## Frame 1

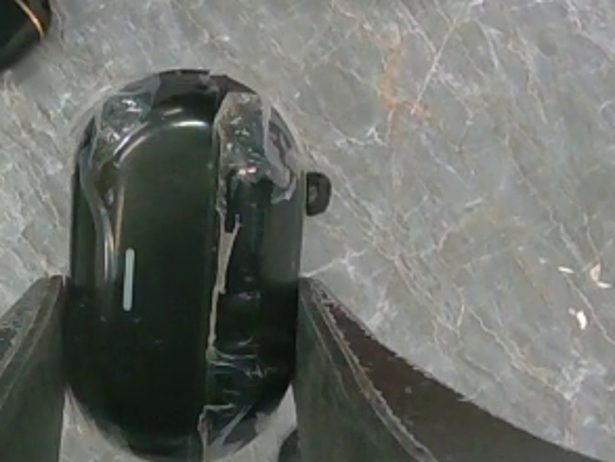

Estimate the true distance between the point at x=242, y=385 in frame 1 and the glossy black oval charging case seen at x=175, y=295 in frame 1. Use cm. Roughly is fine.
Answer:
About 2 cm.
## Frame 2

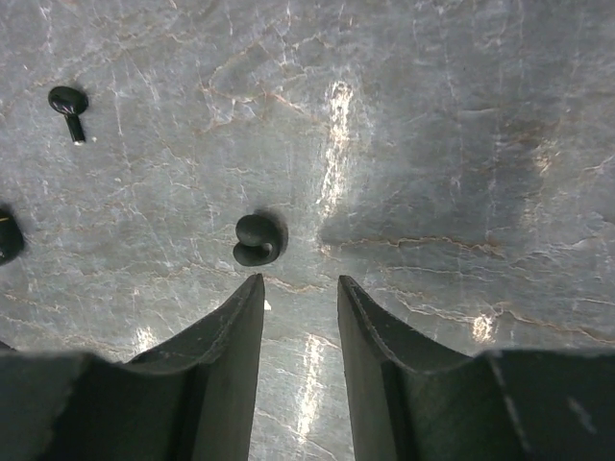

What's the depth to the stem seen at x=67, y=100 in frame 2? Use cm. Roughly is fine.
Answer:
About 20 cm.
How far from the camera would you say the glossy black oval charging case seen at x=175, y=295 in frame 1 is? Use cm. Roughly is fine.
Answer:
About 13 cm.
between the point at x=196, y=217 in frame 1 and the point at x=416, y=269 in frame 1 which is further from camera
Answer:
The point at x=416, y=269 in frame 1.
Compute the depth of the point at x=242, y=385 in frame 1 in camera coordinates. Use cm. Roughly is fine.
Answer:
About 13 cm.
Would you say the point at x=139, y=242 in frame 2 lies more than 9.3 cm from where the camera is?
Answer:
Yes.
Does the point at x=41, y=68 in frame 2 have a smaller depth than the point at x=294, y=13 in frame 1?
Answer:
Yes.
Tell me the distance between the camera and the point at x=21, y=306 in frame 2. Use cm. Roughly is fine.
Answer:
About 32 cm.
